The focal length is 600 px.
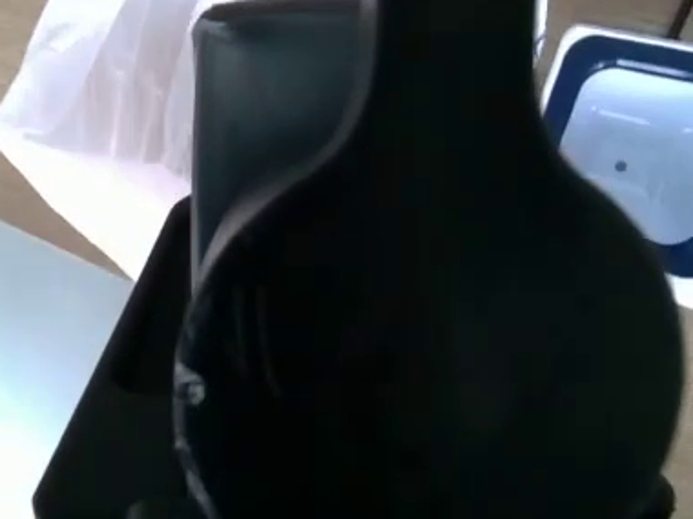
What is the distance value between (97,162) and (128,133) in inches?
1.19

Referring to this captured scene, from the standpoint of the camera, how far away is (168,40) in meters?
0.35

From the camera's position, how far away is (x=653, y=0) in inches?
12.60

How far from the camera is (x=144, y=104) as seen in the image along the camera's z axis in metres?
0.36

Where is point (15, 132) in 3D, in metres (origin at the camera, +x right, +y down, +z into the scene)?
(-0.183, -0.071, 0.305)

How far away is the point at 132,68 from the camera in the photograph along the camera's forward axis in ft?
1.14

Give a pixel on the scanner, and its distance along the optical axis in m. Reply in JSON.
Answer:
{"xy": [659, 124], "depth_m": 0.268}

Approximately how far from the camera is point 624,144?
0.27 meters

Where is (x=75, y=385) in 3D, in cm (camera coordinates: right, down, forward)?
(-64.0, 30.0, 133.7)

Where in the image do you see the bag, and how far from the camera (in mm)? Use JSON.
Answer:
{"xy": [157, 64], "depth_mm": 356}

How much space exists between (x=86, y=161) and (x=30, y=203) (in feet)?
0.48

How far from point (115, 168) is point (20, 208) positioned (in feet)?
0.52

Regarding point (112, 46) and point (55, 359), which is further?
point (55, 359)

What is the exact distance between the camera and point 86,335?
1326 millimetres

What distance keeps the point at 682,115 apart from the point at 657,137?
0.01 metres

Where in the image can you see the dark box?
(265, 117)

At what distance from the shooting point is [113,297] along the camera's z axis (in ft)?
4.27

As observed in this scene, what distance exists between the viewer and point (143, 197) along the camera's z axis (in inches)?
13.37

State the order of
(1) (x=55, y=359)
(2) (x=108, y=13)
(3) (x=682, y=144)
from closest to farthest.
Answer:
(3) (x=682, y=144) < (2) (x=108, y=13) < (1) (x=55, y=359)
